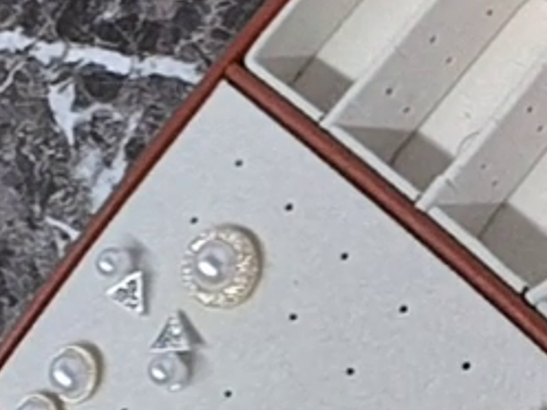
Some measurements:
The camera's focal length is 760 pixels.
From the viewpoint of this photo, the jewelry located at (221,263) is 13.8 centimetres away.
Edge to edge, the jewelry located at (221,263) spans 1.5 centimetres.
